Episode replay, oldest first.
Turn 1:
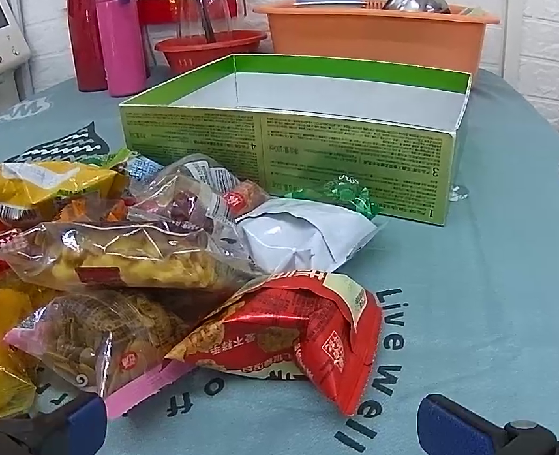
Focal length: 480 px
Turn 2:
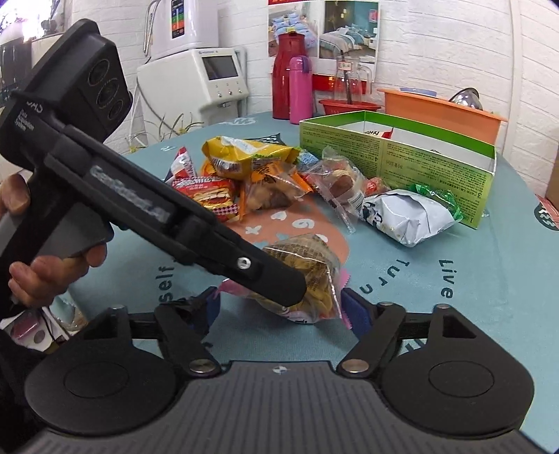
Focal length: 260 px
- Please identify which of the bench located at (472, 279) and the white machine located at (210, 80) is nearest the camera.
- The bench
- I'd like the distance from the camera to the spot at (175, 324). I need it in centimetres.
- About 7.4cm
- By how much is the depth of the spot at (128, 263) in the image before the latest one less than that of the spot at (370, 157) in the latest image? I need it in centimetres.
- 10.1cm
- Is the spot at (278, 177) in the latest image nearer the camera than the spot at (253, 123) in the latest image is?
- Yes
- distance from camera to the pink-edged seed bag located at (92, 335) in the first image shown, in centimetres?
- About 18.4cm
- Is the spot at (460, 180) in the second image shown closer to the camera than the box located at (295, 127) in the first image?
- Yes
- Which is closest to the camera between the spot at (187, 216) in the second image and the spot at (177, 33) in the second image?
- The spot at (187, 216) in the second image
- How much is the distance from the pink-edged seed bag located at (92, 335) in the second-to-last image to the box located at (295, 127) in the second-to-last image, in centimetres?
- About 19.7cm
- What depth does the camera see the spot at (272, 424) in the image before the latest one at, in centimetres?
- About 20.1cm
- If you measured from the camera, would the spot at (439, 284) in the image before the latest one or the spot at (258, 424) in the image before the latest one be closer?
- The spot at (258, 424) in the image before the latest one
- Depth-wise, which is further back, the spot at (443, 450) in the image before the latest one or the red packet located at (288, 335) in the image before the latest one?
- The red packet located at (288, 335) in the image before the latest one
